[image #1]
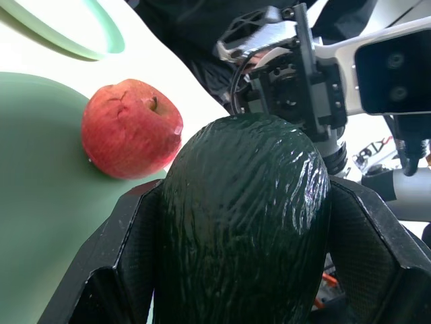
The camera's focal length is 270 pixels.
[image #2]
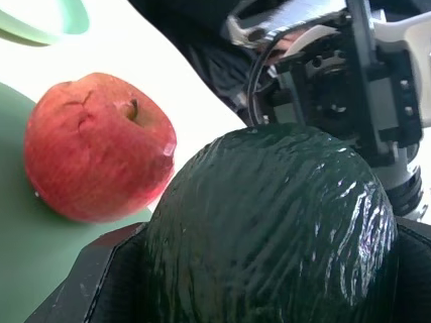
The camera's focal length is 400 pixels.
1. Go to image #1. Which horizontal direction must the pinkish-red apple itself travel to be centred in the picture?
right
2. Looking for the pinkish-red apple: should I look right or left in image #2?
left
